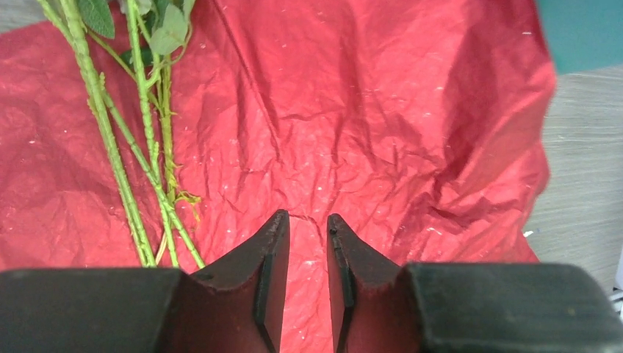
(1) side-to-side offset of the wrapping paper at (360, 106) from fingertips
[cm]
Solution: 4.9 centimetres right
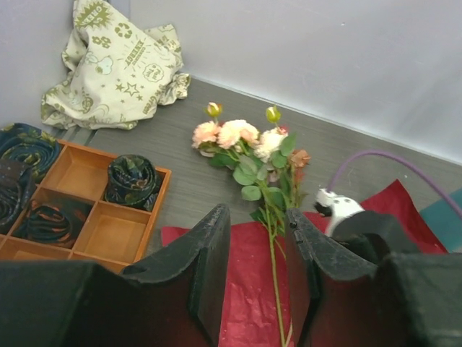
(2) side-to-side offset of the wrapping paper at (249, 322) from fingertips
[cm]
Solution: 1.6 centimetres left
